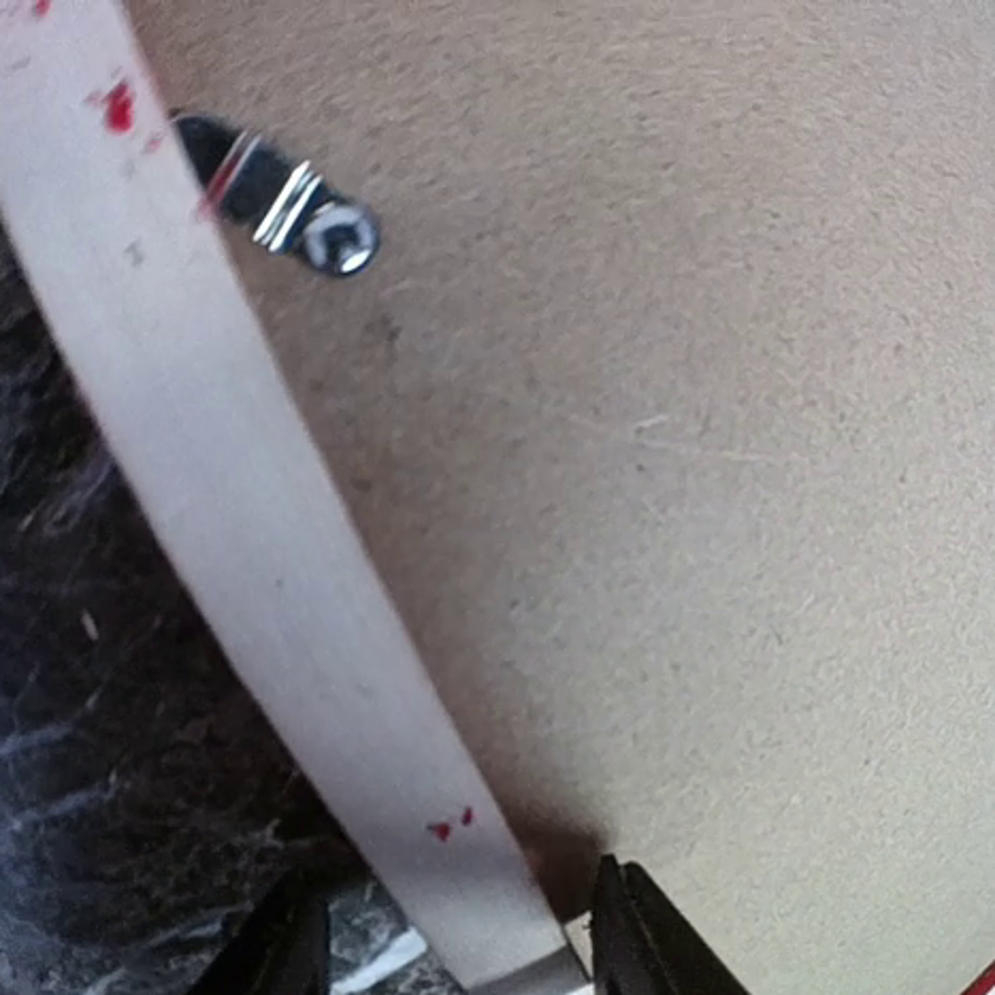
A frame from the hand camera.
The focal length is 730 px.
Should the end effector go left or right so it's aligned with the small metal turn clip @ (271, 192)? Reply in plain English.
To center on the small metal turn clip @ (271, 192), the arm must translate left.
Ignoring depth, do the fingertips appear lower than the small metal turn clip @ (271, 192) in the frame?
Yes.
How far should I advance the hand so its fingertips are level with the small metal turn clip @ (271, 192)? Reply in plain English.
Looking down the gripper's axis, the fingertips are behind the small metal turn clip @ (271, 192) by 0.7 centimeters.
